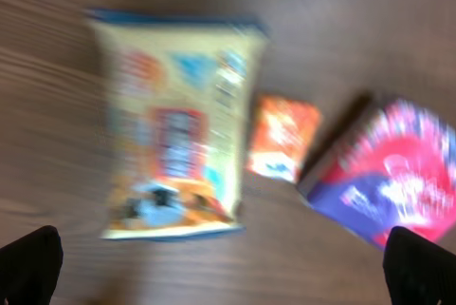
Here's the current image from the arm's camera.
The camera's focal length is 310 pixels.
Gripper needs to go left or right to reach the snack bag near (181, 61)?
Left
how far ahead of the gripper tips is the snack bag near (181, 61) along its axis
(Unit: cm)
18.5 cm
